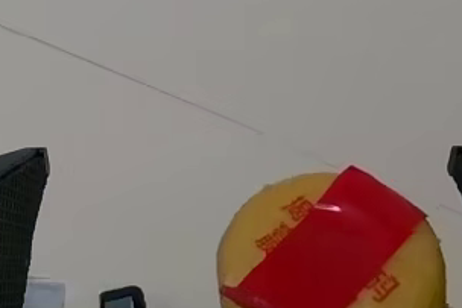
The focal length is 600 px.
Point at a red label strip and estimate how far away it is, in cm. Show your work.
Pixel: (309, 279)
Opposite edges: (295, 228), (361, 289)
Apparent span = sqrt((361 - 295)^2 + (289 - 228)^2) = 90 px
Physical span: about 1.2 cm
Depth = focal length * physical span / apparent span = 600 * 1.2 / 90 = 8.0 cm
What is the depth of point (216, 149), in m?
0.372
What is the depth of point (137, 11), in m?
0.529
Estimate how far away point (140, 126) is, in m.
0.406
